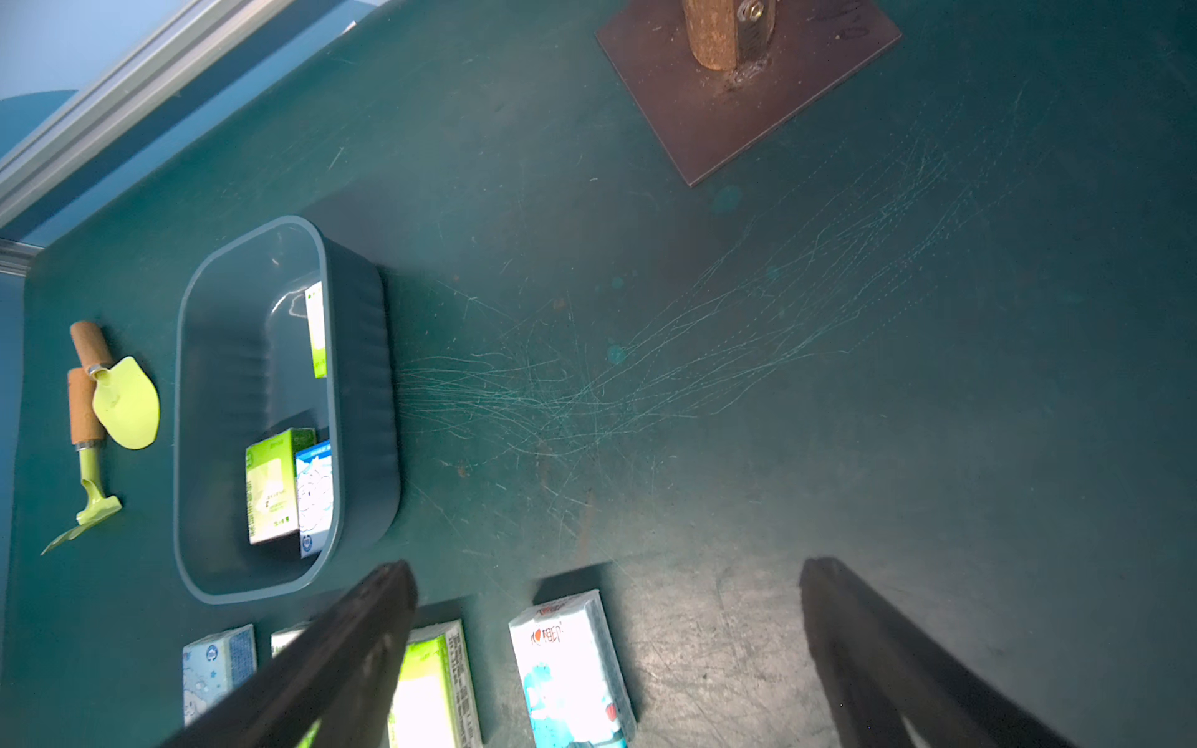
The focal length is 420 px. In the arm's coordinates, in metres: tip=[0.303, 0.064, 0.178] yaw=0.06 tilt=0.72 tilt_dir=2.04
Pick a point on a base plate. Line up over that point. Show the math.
Base plate: at (708, 110)
Going straight down, the gripper lands at: (694, 501)
Error right in the image ≈ 0.018 m
Error up in the image ≈ 0.239 m
Image right, in the arm's axes = (cos(yaw), sin(yaw)) = (cos(0.06), sin(0.06)) = (0.998, 0.060)
Image up, in the arm's axes = (-sin(yaw), cos(yaw)) = (-0.060, 0.998)
Move = error right × image right + error up × image up = 0.018 × (0.998, 0.060) + 0.239 × (-0.060, 0.998) = (0.004, 0.240) m
Goal = tip + move = (0.303, 0.064) + (0.004, 0.240) = (0.307, 0.304) m
Length of the move = √(0.004² + 0.240²) = 0.240 m
Lined up already (within 0.02 m)? 0.240 ≥ 0.02, so no
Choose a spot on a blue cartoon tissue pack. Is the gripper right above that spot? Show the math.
Blue cartoon tissue pack: at (575, 692)
Going straight down, the gripper lands at: (694, 501)
Error right in the image ≈ -0.067 m
Error up in the image ≈ -0.096 m
Image right, in the arm's axes = (cos(yaw), sin(yaw)) = (cos(0.06), sin(0.06)) = (0.998, 0.060)
Image up, in the arm's axes = (-sin(yaw), cos(yaw)) = (-0.060, 0.998)
Move = error right × image right + error up × image up = -0.067 × (0.998, 0.060) + (-0.096) × (-0.060, 0.998) = (-0.061, -0.100) m
Goal = tip + move = (0.303, 0.064) + (-0.061, -0.100) = (0.242, -0.036) m
Length of the move = √((-0.061)² + (-0.100)²) = 0.117 m
Lined up (within 0.02 m)? 0.117 ≥ 0.02, so no
